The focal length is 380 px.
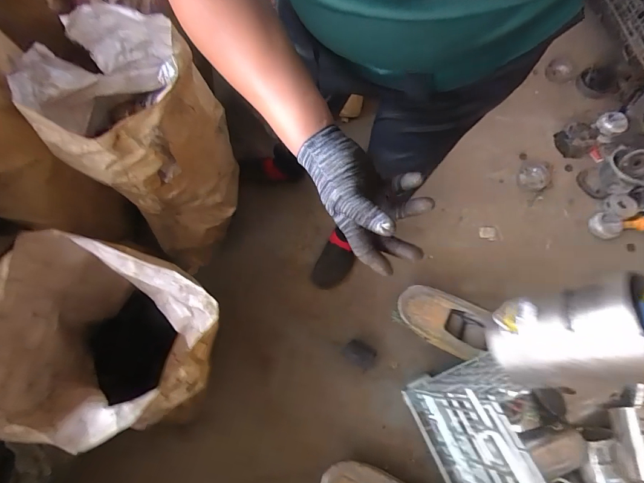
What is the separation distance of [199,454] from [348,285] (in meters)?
0.649

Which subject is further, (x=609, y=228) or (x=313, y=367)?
(x=609, y=228)

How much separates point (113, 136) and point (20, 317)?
0.376 m

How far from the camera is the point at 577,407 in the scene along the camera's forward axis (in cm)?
80.9

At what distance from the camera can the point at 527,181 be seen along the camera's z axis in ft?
4.683

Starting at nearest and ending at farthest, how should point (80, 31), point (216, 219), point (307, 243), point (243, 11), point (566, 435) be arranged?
1. point (243, 11)
2. point (80, 31)
3. point (566, 435)
4. point (216, 219)
5. point (307, 243)

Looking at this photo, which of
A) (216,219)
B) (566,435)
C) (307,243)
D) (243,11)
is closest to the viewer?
(243,11)

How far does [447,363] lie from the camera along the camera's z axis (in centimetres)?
120.6

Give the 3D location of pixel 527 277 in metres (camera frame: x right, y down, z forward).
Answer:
(0.670, 0.119, 1.272)

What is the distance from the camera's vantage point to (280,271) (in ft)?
3.986

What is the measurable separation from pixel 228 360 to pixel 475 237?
0.911 meters

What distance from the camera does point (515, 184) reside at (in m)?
1.423

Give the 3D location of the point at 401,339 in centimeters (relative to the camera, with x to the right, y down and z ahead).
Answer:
(25.1, 31.3, 122.0)

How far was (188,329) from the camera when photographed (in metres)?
0.763

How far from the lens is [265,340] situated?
1.126m

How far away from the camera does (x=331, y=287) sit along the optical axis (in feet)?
4.007

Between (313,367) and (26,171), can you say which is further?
(313,367)

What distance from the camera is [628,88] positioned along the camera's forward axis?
4.993ft

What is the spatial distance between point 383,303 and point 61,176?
3.260 feet

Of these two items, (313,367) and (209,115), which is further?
(313,367)

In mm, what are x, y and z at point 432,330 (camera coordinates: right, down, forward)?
(318, 259, 1108)

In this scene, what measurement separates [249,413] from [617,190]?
4.721 feet

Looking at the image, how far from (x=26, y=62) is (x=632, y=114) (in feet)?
6.174
